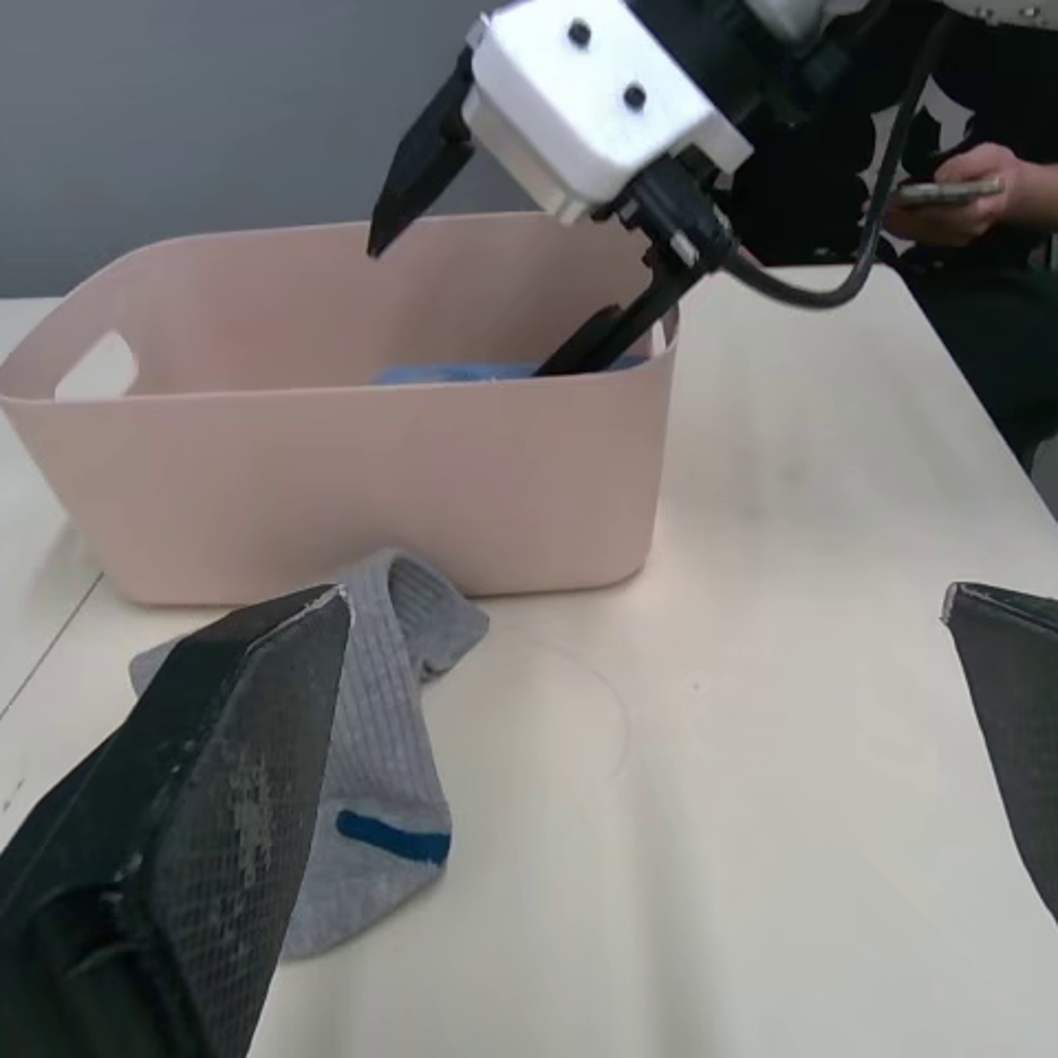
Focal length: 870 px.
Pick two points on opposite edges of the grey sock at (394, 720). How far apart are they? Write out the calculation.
True size: about 11.2 cm
Edges: (365, 926), (417, 560)
Apparent size = sqrt((417 - 365)^2 + (926 - 560)^2) = 370 px
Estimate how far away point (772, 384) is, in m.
0.445
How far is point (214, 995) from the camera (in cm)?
6.2
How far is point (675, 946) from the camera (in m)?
0.215
